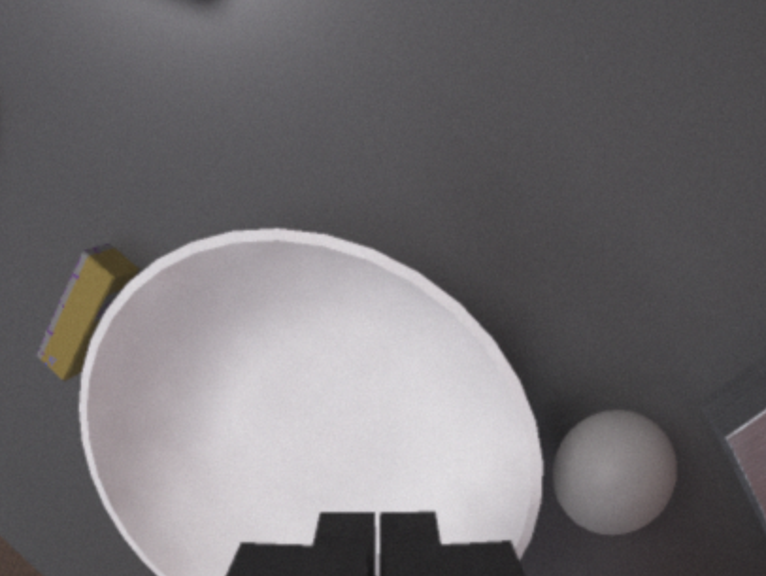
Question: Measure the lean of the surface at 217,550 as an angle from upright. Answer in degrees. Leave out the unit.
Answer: 42

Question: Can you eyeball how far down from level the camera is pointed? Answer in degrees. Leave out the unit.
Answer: 74

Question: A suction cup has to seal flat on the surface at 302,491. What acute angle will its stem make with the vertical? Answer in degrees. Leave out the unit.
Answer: 0

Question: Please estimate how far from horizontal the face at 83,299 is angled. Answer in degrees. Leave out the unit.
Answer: 0

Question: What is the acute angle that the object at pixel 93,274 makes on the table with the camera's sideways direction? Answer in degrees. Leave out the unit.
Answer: 54

